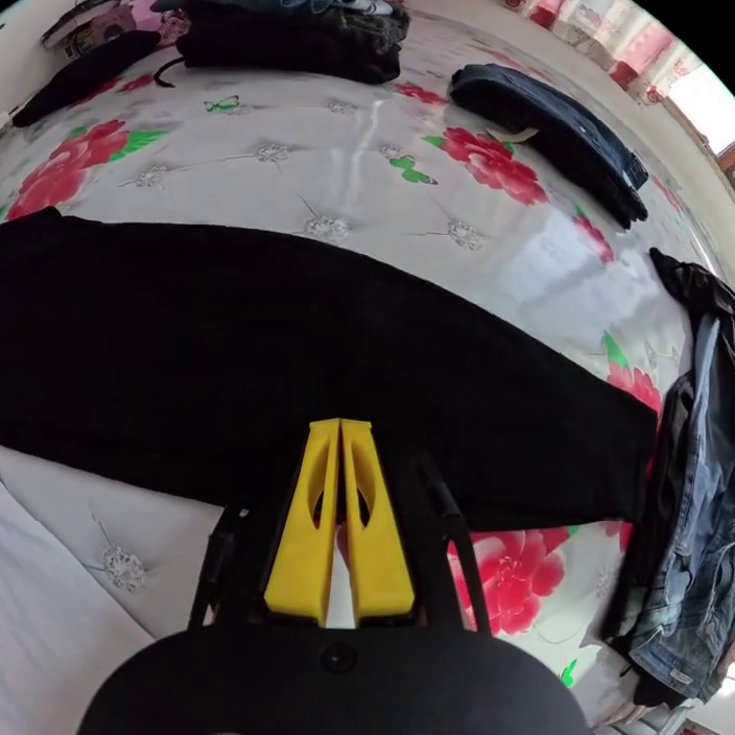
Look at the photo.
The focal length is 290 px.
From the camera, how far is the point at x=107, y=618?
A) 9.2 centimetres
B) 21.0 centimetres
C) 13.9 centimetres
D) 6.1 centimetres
A
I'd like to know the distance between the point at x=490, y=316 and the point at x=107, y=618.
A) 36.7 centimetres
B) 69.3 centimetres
A
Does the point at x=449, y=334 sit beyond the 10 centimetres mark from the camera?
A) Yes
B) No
A
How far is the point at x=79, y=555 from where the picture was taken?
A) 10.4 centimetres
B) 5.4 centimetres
A
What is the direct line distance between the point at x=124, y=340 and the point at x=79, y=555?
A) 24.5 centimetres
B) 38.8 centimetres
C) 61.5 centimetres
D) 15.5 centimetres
D
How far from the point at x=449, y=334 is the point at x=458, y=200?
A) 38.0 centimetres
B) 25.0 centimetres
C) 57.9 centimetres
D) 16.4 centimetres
D
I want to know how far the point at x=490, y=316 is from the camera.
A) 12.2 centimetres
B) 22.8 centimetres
B
